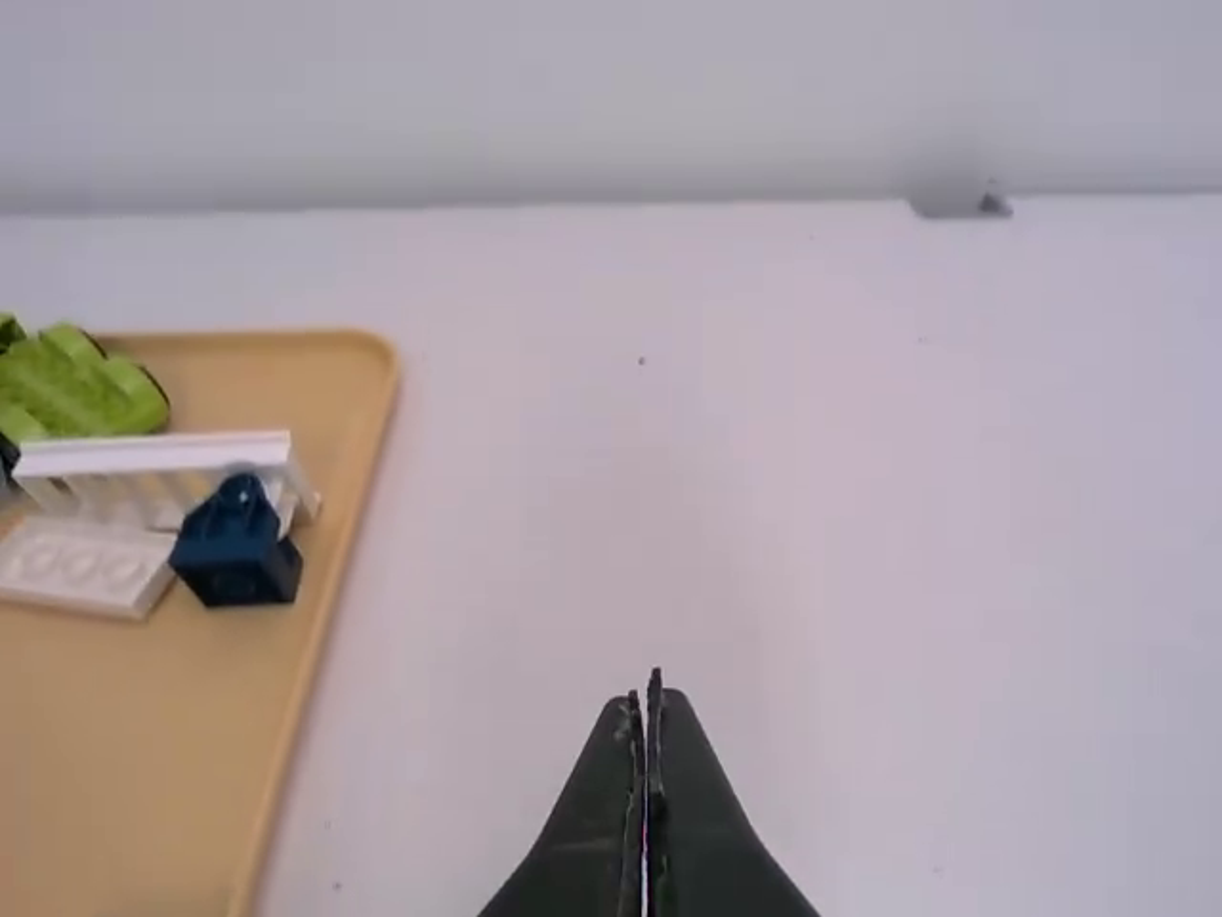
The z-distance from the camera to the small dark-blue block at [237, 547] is 25 centimetres.
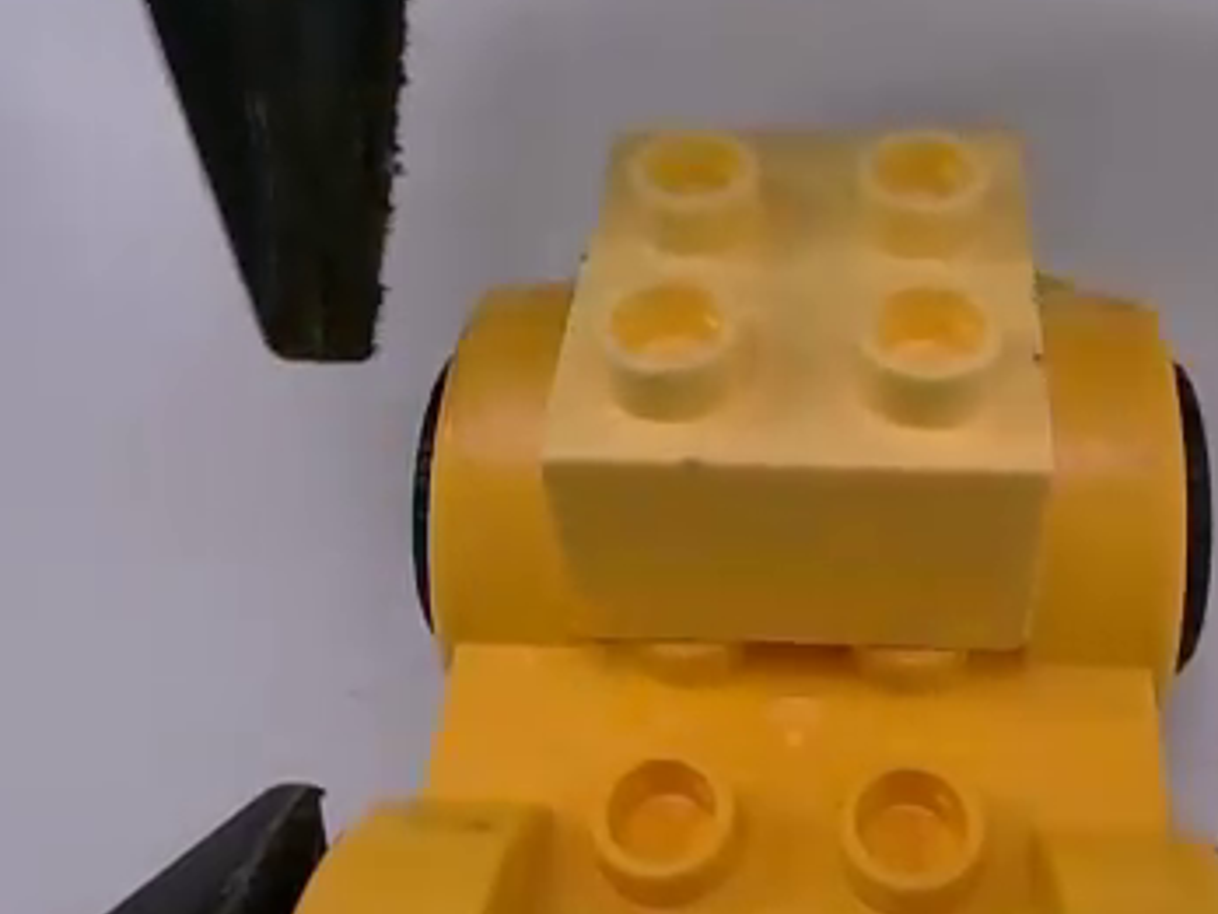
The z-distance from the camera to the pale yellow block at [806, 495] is 9 centimetres.
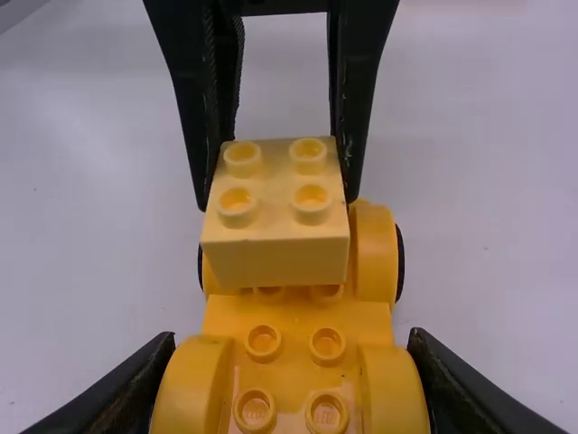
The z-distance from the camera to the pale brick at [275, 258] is 9 centimetres.
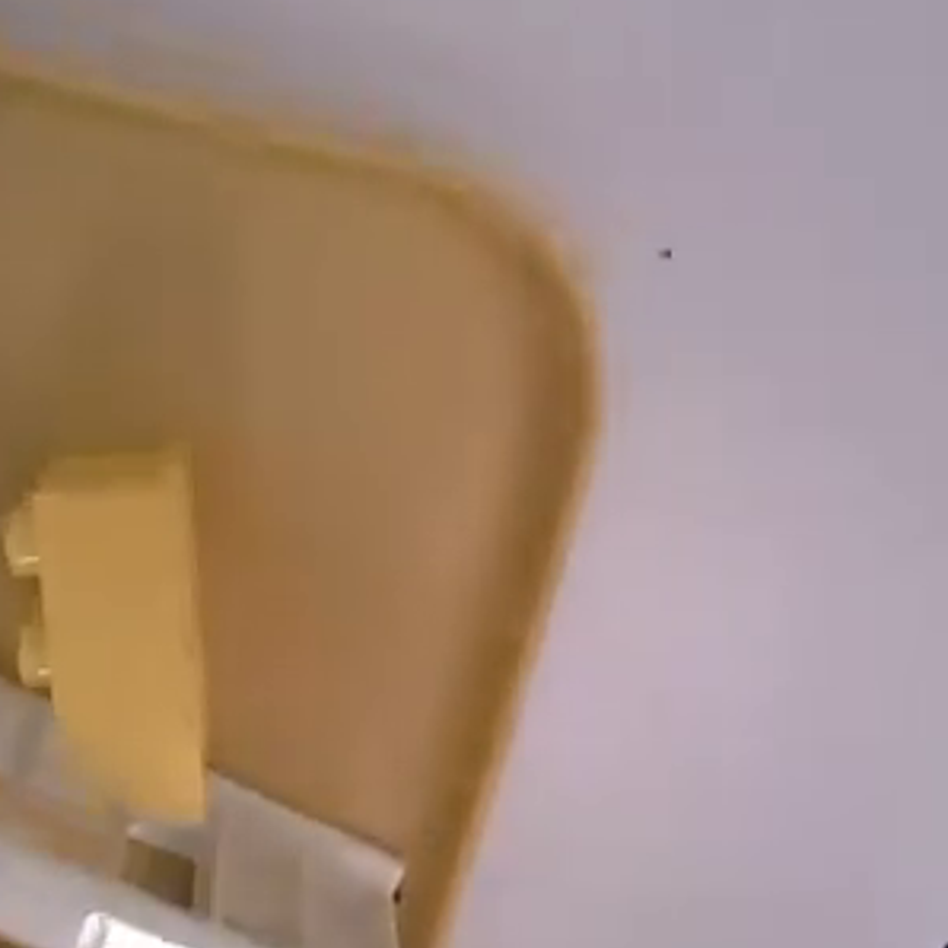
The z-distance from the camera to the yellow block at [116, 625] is 17 centimetres.
